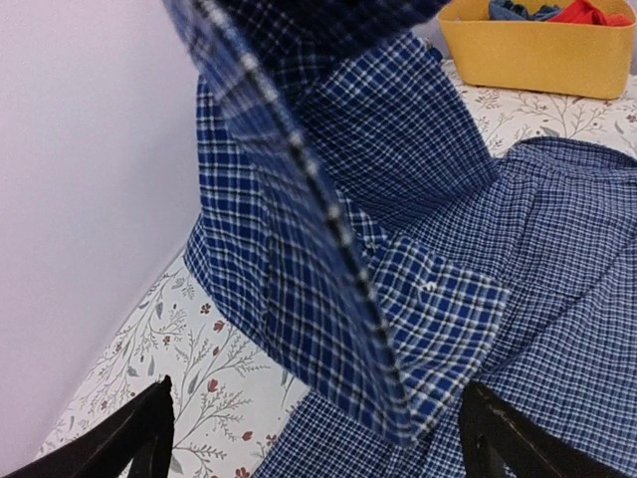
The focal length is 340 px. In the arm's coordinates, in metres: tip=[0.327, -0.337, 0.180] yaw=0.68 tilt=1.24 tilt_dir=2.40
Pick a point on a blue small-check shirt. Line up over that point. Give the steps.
Blue small-check shirt: pixel (350, 92)
Going straight down, the gripper lands at: (409, 452)
Offset right in the picture ≈ 0.033 m, after correcting for the viewing angle (in raw pixels, the point is left of the landing spot)
Offset up in the picture ≈ 0.098 m
Picture right, in the arm's axes = (cos(yaw), sin(yaw)) = (cos(0.68), sin(0.68)) = (0.778, 0.629)
Picture up, in the arm's axes = (-sin(yaw), cos(yaw)) = (-0.629, 0.778)
Move = offset right · picture right + offset up · picture up = 0.033 · (0.778, 0.629) + 0.098 · (-0.629, 0.778) = (-0.036, 0.097) m
Target = tip + move = (0.327, -0.337) + (-0.036, 0.097) = (0.291, -0.240) m
Length of the move = √((-0.036)² + 0.097²) = 0.103 m
Lined up before moving (within 0.02 m)? 0.103 ≥ 0.02, so no
